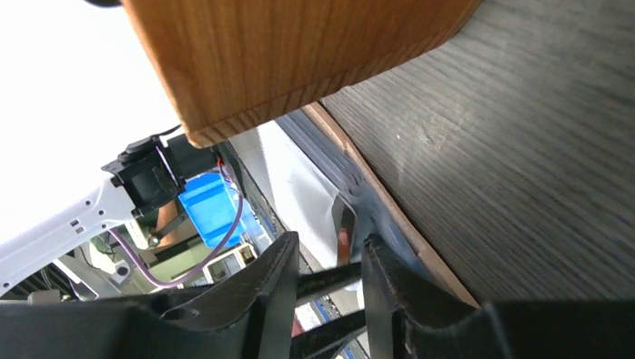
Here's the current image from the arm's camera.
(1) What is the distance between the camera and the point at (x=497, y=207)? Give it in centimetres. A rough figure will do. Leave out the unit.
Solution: 8
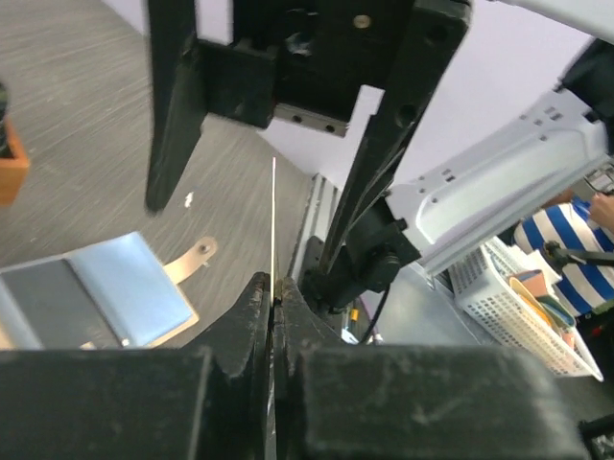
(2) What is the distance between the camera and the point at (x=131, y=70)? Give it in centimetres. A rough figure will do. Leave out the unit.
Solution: 56
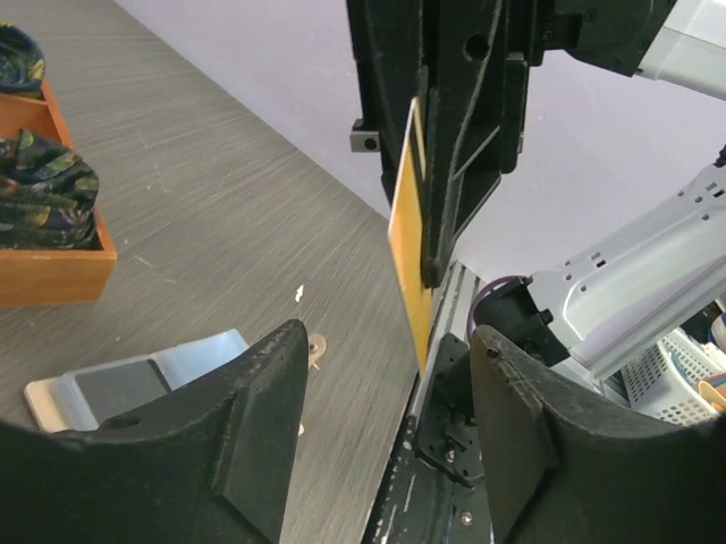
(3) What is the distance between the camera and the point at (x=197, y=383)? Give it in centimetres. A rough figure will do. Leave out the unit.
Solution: 10
